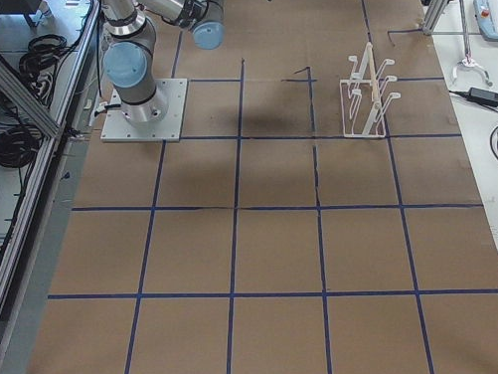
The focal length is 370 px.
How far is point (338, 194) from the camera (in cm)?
107.9
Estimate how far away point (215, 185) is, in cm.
109.3
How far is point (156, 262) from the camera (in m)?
0.983
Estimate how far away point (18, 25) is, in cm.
237.9
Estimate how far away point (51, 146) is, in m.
1.940
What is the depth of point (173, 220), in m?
1.044
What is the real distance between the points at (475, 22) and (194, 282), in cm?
147.8
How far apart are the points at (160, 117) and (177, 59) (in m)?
0.274
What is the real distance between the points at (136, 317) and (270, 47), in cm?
98.7
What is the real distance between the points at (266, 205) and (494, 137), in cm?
82.5
